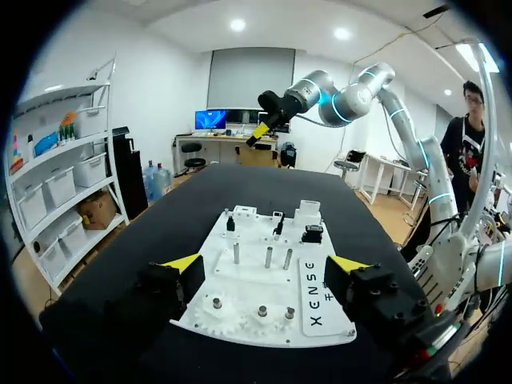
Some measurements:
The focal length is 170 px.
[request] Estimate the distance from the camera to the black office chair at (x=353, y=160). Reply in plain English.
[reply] Roughly 208.4 centimetres.
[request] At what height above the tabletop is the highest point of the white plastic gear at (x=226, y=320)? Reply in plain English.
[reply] Its top is 3.7 centimetres up.
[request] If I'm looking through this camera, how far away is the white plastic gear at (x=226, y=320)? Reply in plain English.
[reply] Approximately 15.3 centimetres.
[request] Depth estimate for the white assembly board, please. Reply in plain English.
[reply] Depth: 21.4 centimetres.
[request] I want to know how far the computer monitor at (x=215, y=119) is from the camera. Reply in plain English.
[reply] It's 271.7 centimetres away.
